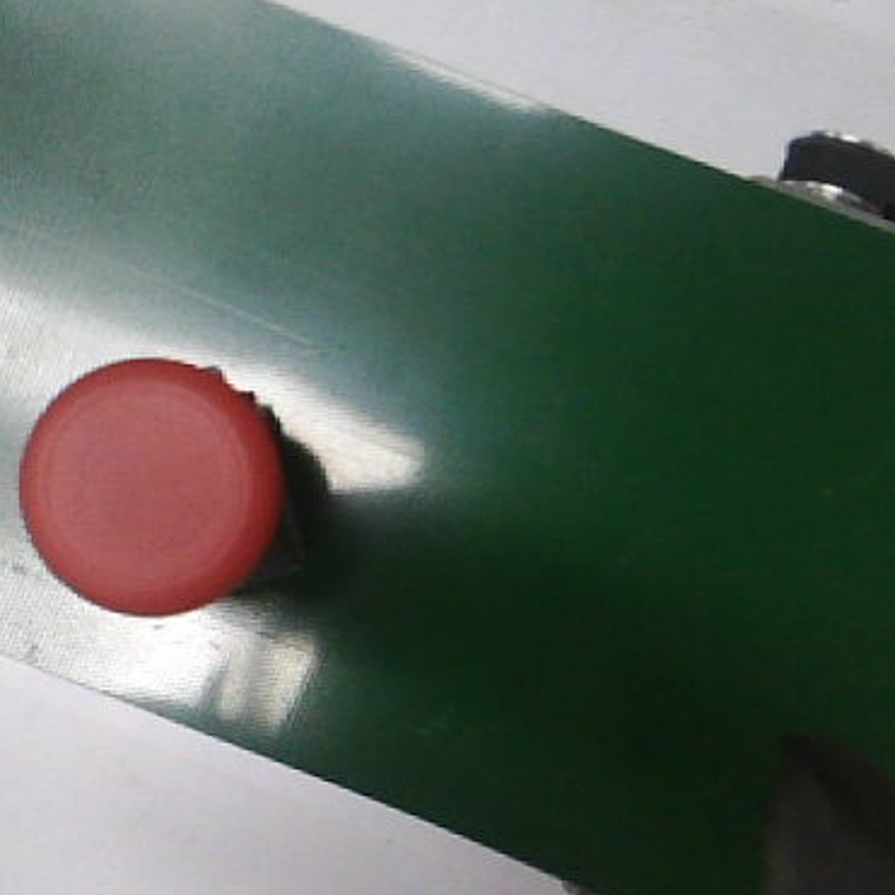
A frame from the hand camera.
object width the red button at (153, 483): 3 centimeters
the red button at (153, 483) camera depth: 14 centimeters
